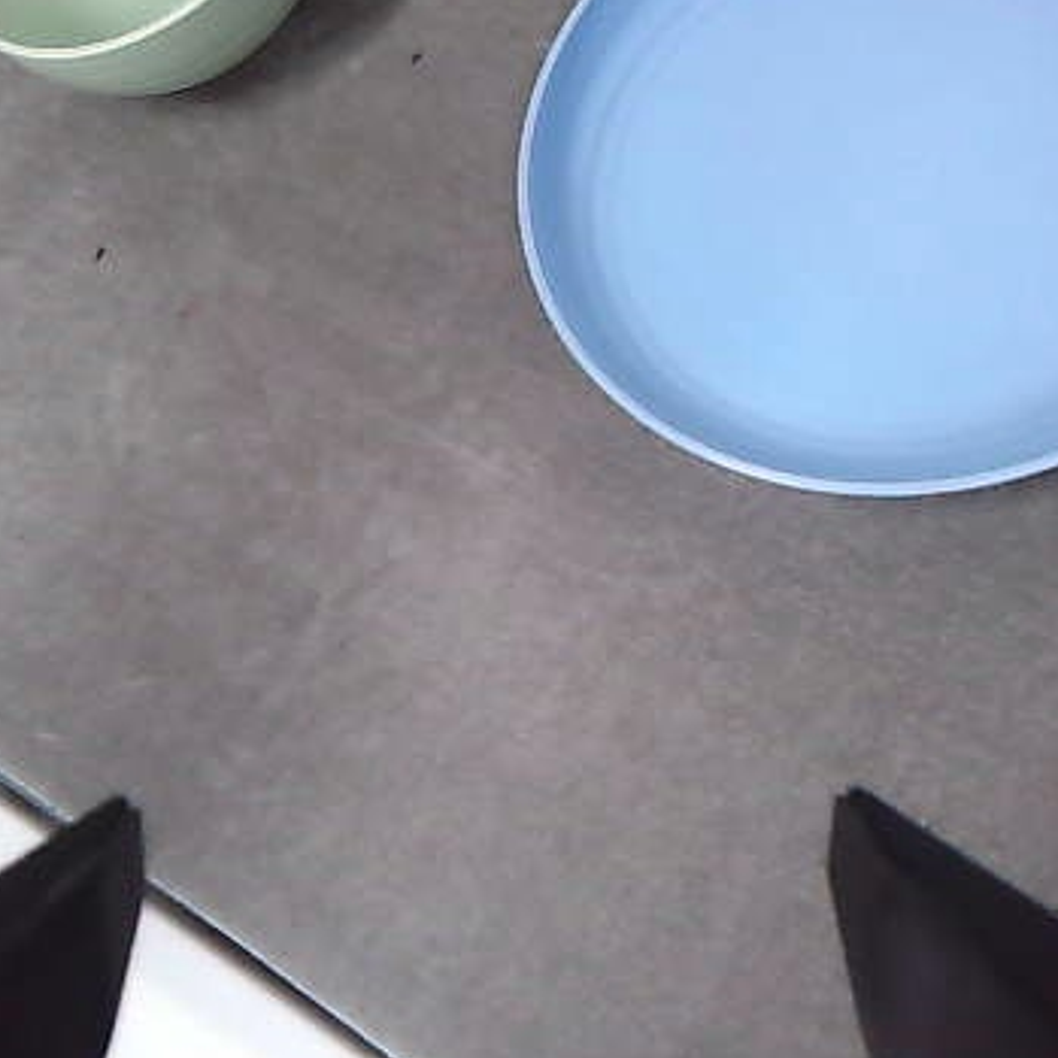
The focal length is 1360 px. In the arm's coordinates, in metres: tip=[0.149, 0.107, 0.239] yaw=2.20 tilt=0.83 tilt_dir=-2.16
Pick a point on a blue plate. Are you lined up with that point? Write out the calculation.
Blue plate: pixel (935, 134)
Spot straight below the gripper: (823, 992)
Gap right in the image ≈ 0.050 m
Gap up in the image ≈ 0.216 m
Image right, in the arm's axes = (cos(yaw), sin(yaw)) = (cos(2.20), sin(2.20)) = (-0.589, 0.808)
Image up, in the arm's axes = (-sin(yaw), cos(yaw)) = (-0.808, -0.589)
Move = gap right × image right + gap up × image up = 0.050 × (-0.589, 0.808) + 0.216 × (-0.808, -0.589) = (-0.204, -0.087) m
Target = tip + move = (0.149, 0.107) + (-0.204, -0.087) = (-0.055, 0.020) m
Distance to move = √((-0.204)² + (-0.087)²) = 0.222 m
Lined up (within 0.02 m)? 0.222 ≥ 0.02, so no
